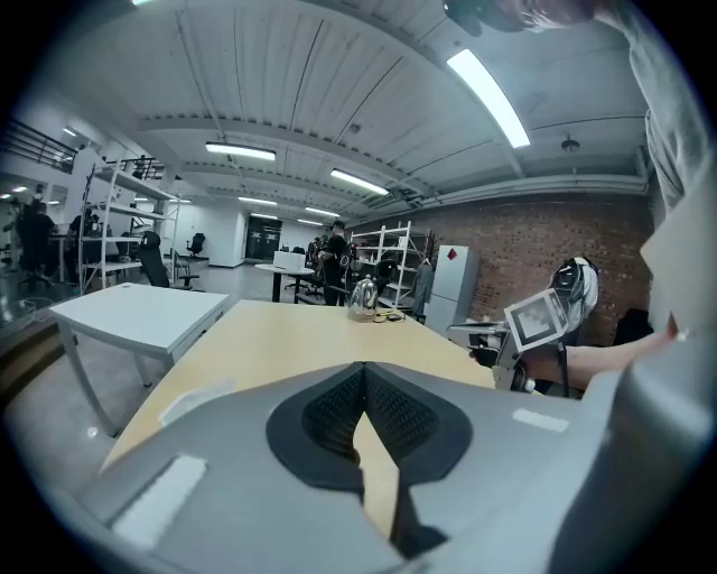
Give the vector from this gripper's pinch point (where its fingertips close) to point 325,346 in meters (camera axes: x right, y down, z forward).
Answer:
(-0.131, 0.172, 0.448)

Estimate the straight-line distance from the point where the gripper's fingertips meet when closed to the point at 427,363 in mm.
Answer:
527

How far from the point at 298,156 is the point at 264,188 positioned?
7.315 feet

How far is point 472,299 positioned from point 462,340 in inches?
115.68

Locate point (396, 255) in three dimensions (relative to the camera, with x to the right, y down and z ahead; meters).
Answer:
(0.894, -0.689, 4.221)

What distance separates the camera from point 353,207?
16.029 ft

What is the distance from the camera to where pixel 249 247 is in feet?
15.991

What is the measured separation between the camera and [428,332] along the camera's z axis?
2.689 ft

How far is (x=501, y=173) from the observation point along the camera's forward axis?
198.3 centimetres

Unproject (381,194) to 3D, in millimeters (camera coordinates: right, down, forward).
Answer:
(503, -2147, 3858)

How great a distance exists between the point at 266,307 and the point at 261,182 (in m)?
4.574

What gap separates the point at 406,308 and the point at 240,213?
5.905m

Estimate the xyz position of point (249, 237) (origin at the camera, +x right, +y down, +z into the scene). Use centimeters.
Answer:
(-361.9, -145.9, 481.6)

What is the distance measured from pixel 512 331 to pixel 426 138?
269.2 cm

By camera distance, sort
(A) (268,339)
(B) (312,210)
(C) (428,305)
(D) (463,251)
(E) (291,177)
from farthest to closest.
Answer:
1. (B) (312,210)
2. (E) (291,177)
3. (C) (428,305)
4. (D) (463,251)
5. (A) (268,339)

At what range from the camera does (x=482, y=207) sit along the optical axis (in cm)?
249.1

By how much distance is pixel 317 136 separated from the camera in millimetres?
2068

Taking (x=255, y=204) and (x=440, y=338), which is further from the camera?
(x=255, y=204)

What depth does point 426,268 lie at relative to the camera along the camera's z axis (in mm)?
2937

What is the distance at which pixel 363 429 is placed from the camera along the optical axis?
270 millimetres

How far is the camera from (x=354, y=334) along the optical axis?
2.257 feet

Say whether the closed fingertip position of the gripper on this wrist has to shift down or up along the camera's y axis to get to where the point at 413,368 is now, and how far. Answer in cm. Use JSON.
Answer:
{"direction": "down", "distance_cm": 22.5}

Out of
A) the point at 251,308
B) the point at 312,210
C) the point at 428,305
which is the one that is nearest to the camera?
the point at 251,308

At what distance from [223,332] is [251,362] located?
21.3 cm

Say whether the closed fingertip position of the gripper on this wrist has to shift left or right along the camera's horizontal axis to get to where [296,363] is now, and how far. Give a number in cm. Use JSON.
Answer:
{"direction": "left", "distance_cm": 19.0}

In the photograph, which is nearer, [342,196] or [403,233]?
[403,233]

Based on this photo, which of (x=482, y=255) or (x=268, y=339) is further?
(x=482, y=255)
